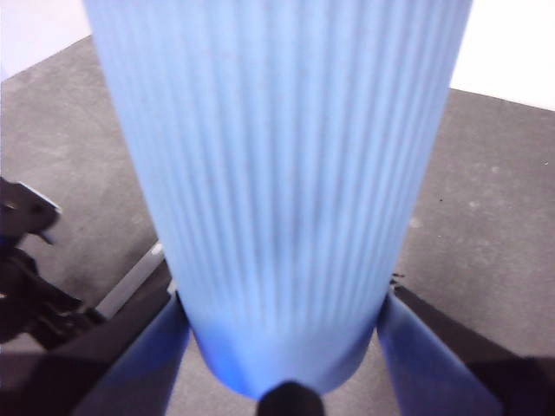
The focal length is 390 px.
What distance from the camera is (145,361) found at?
82 millimetres

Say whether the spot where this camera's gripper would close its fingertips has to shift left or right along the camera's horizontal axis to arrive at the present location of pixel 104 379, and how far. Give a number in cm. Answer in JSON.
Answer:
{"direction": "left", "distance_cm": 2.5}

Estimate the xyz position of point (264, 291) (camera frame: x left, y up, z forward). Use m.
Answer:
(0.004, -0.017, 0.080)

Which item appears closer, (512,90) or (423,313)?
(423,313)

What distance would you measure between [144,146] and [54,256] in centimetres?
47.0

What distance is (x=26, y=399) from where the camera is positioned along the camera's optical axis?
0.053 m

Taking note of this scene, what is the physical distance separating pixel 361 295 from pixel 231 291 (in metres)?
0.029

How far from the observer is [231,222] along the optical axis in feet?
0.229

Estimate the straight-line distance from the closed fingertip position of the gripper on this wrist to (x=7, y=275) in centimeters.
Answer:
25.0

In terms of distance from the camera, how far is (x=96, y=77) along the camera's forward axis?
0.731m

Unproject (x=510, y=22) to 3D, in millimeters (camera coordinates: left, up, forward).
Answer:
(-335, 273, 581)

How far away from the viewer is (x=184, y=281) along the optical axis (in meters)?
0.088

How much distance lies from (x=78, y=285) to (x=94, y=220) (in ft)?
0.315

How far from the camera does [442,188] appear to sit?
1.766ft

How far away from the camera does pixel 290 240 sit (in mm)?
72

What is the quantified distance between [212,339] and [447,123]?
25.23 inches

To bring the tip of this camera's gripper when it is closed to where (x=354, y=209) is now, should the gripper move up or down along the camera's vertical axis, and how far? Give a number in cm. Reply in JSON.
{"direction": "up", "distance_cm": 2.5}

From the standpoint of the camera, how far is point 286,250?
2.87 inches

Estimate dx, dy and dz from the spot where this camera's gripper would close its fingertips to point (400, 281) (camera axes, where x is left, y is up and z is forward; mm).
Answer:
(-131, -58, 309)

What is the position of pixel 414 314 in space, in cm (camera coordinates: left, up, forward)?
(-3.0, -2.5, 9.2)

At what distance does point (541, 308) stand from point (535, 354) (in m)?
0.057

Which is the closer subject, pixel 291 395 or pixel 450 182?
pixel 291 395

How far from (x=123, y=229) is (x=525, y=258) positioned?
1.597 feet

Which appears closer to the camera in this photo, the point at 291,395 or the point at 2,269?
the point at 291,395

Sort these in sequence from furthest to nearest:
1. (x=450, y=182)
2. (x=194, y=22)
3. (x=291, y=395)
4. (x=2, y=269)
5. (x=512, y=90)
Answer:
(x=512, y=90)
(x=450, y=182)
(x=2, y=269)
(x=291, y=395)
(x=194, y=22)

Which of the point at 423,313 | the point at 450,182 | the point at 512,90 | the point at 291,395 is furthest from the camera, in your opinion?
the point at 512,90

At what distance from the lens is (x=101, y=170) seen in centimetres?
56.3
